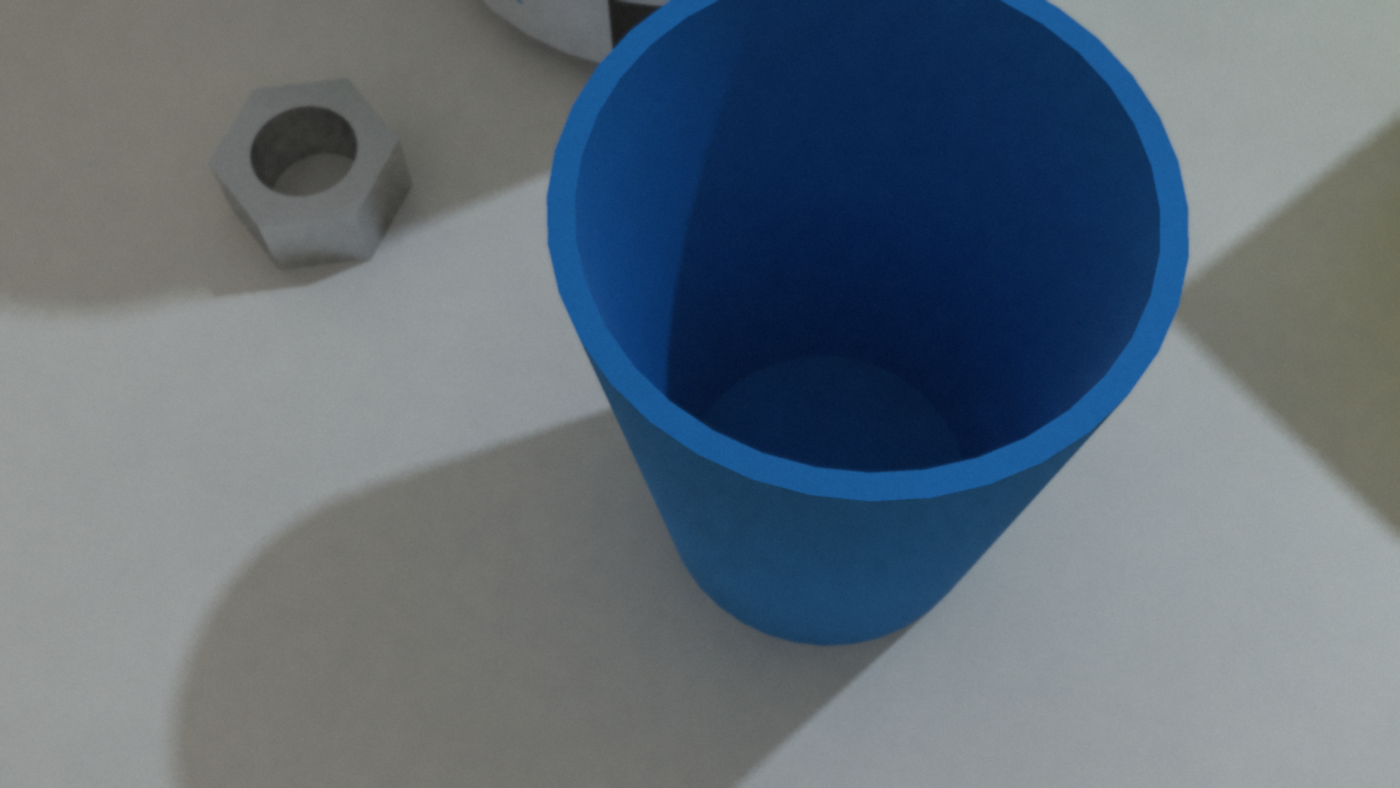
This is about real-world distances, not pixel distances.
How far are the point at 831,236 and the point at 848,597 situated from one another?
0.172 ft

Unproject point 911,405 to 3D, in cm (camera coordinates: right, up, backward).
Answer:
(3.2, -0.2, -25.7)

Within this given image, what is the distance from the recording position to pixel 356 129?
26.7 cm

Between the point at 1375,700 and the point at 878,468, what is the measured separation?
7.7cm

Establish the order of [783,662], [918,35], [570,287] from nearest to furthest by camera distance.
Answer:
1. [570,287]
2. [918,35]
3. [783,662]

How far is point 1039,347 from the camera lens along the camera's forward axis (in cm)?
21.9

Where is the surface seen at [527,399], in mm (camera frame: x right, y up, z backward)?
(-26, -1, -262)

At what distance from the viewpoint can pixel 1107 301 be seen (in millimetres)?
194

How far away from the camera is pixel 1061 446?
16.9 cm

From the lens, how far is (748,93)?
20.7 cm

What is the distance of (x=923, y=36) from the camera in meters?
0.201

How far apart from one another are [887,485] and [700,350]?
7.9cm

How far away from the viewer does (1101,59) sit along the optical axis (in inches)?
7.41

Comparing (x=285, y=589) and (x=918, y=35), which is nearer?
(x=918, y=35)

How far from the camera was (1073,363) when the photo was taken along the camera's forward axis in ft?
0.669

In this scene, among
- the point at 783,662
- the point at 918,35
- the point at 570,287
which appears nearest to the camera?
the point at 570,287

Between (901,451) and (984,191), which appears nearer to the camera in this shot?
(984,191)

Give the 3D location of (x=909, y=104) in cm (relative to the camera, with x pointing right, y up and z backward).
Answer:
(2.6, 3.6, -21.1)

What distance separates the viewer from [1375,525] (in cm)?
25.2

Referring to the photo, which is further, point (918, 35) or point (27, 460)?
point (27, 460)

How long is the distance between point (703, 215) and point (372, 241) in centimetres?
7.2

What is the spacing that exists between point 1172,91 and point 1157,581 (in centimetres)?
8.7

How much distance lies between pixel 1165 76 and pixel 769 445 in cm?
9.6
